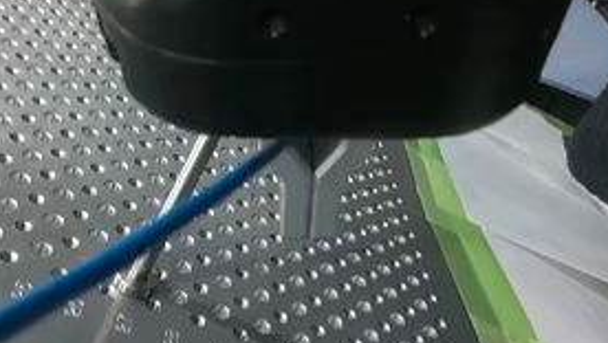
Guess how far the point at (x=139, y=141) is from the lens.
around 36.9 centimetres
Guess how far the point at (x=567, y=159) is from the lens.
around 88.9 centimetres
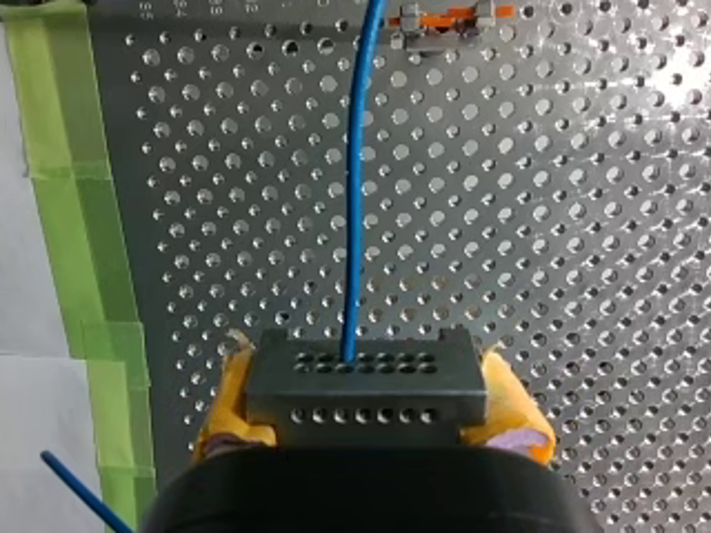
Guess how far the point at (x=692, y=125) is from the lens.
around 37.6 centimetres
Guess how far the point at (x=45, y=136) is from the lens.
around 40.3 centimetres
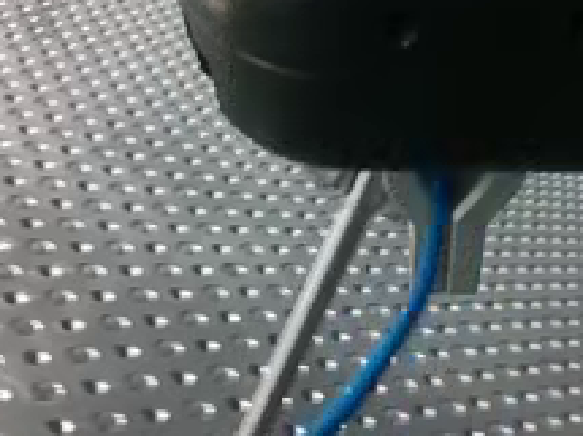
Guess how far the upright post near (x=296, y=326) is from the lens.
around 21.2 centimetres
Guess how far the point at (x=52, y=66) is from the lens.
around 44.3 centimetres
